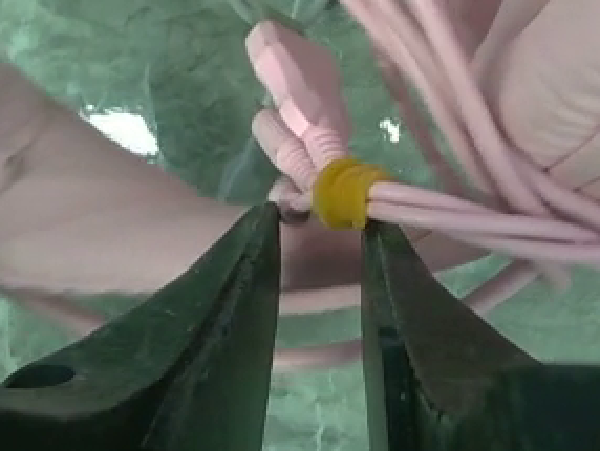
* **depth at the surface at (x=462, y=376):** 7.8 centimetres
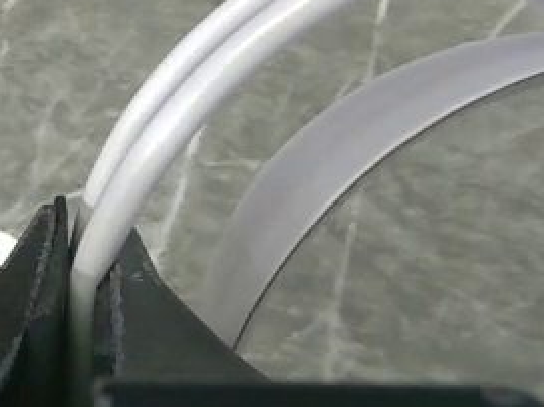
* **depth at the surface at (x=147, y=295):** 9.8 centimetres
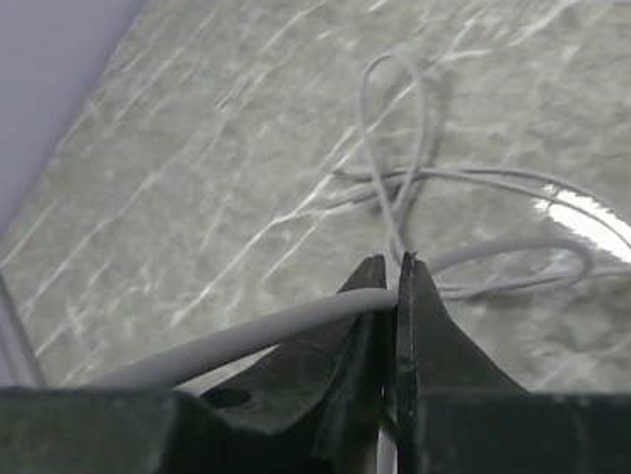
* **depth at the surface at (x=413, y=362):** 8.9 centimetres
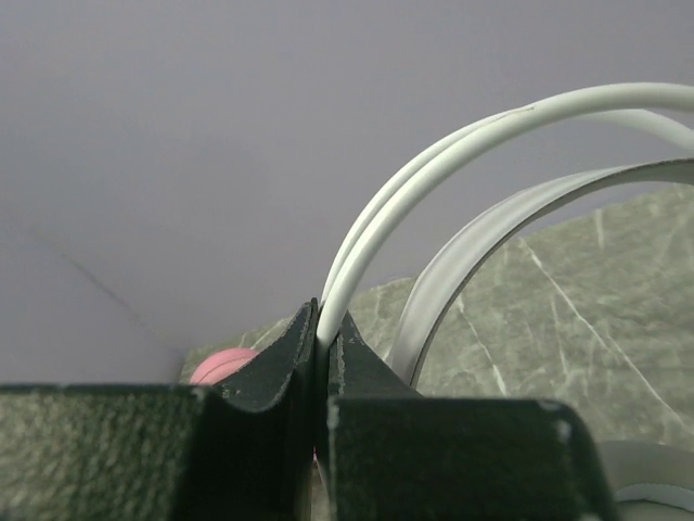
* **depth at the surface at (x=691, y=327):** 36.3 centimetres
